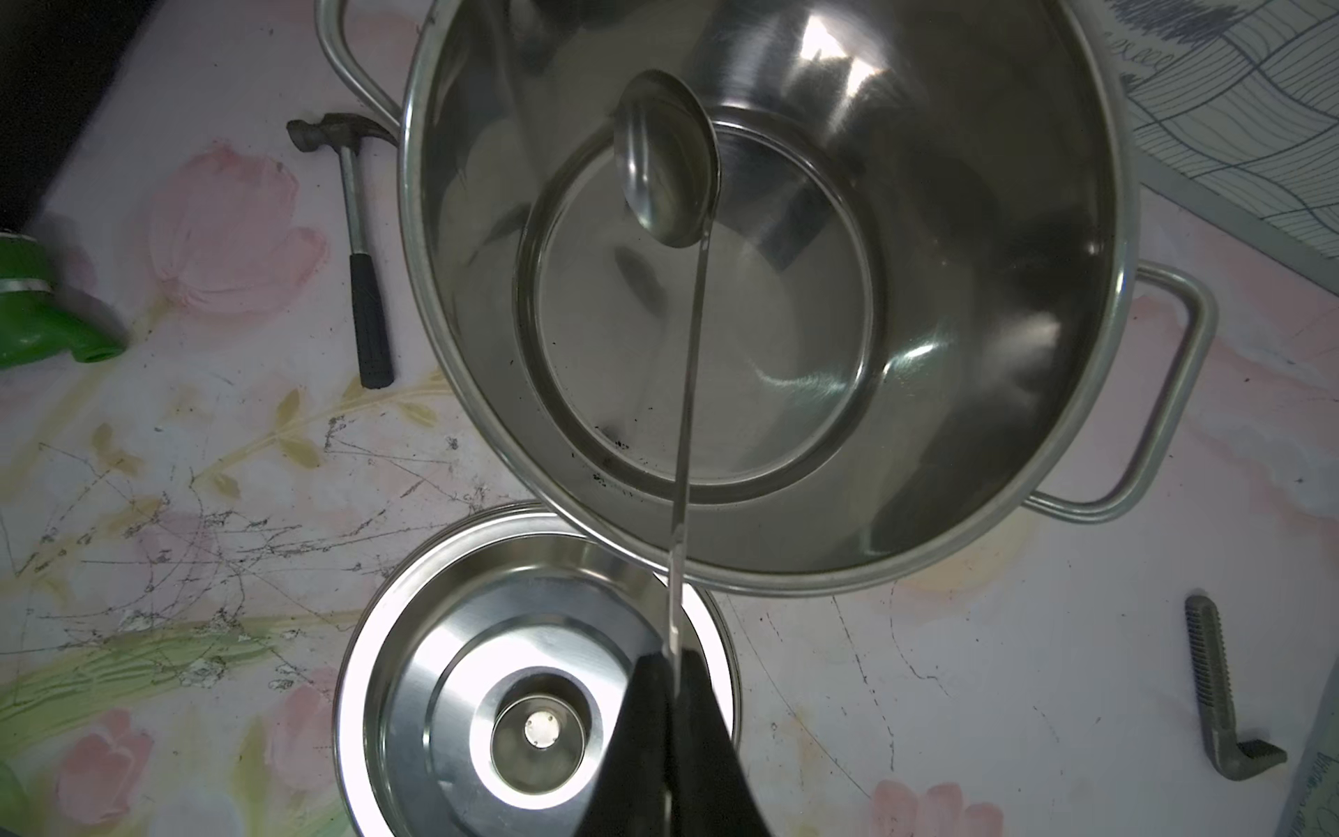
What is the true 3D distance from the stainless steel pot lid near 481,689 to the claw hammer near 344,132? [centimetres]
34.5
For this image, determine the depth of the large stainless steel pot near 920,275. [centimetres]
29.2
